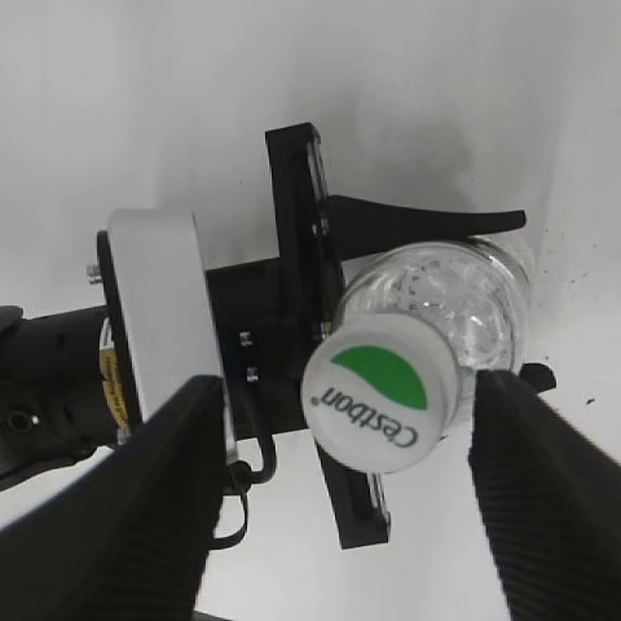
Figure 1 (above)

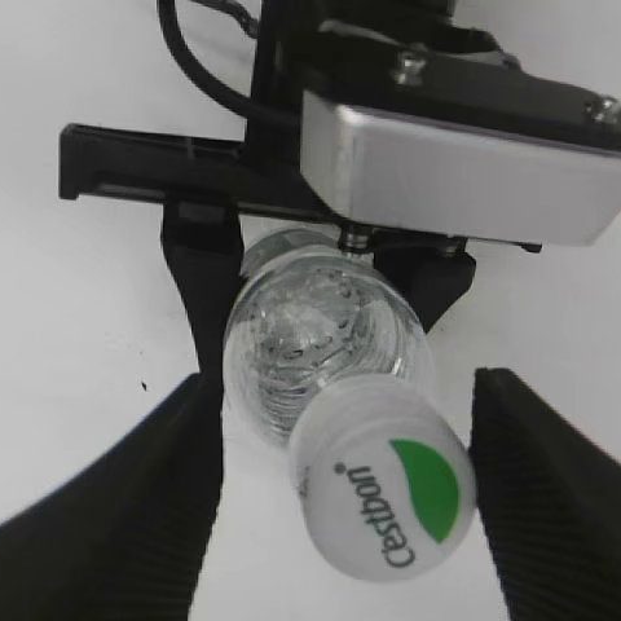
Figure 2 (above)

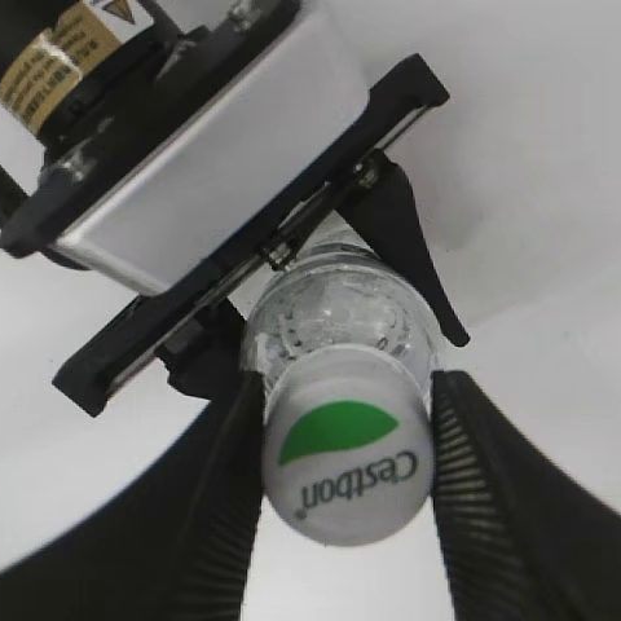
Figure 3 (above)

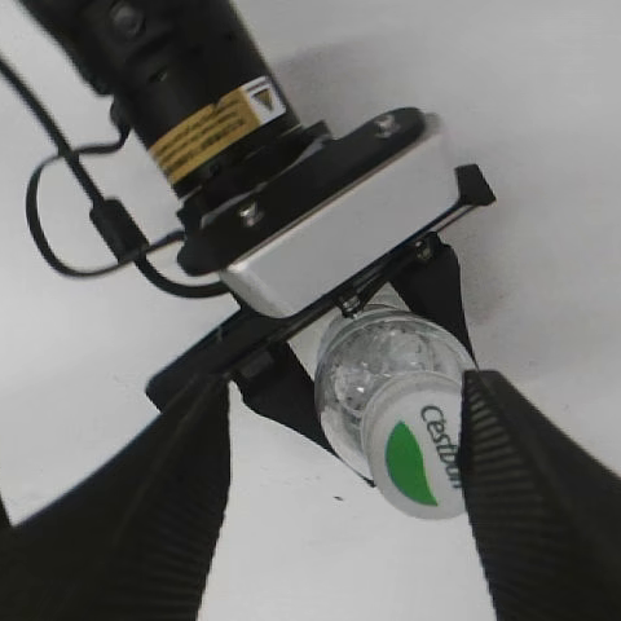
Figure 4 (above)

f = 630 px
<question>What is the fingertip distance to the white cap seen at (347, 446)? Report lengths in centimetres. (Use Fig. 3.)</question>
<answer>1.8 centimetres</answer>
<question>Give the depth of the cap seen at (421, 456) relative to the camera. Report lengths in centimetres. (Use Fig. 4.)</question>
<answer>14.7 centimetres</answer>
